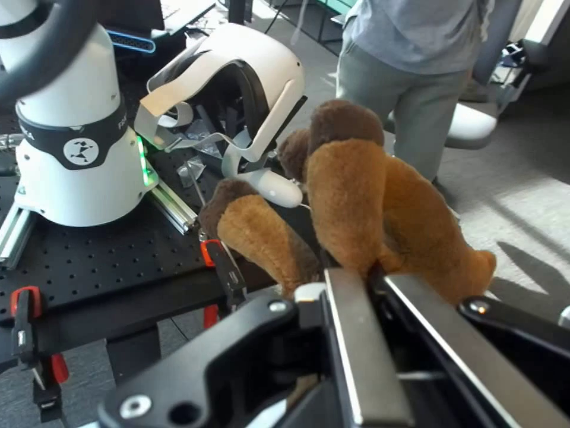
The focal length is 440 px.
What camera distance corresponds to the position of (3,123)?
0.739 metres

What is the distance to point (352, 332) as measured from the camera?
0.099 metres

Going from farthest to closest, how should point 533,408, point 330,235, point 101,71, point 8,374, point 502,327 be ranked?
point 8,374 → point 101,71 → point 330,235 → point 502,327 → point 533,408

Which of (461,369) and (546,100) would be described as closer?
(461,369)

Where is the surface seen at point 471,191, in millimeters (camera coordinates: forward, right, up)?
(2136, 896, 110)

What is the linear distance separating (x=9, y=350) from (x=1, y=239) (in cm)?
14.4

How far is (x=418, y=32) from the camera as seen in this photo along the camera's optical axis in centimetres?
110.2

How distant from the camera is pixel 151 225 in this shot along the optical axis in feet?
1.995

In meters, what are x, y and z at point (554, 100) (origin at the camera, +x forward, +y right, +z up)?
(3.024, 1.821, 0.767)

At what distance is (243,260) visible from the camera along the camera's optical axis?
591mm

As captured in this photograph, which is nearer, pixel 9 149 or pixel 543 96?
pixel 9 149

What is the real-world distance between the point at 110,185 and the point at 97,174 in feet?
0.080

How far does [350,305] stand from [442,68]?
3.942 ft

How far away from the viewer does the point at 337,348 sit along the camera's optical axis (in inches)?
3.68

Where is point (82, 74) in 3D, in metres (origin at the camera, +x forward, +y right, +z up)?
(0.445, -0.210, 0.144)

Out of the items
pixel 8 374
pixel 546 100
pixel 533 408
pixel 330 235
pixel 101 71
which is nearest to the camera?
pixel 533 408

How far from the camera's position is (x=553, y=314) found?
1.632m

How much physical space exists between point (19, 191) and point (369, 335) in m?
0.598

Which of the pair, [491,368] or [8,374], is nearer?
[491,368]

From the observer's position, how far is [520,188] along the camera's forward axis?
86.72 inches

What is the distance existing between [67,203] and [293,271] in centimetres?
47.3

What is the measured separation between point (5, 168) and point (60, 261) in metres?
0.207

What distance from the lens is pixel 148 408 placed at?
0.257ft
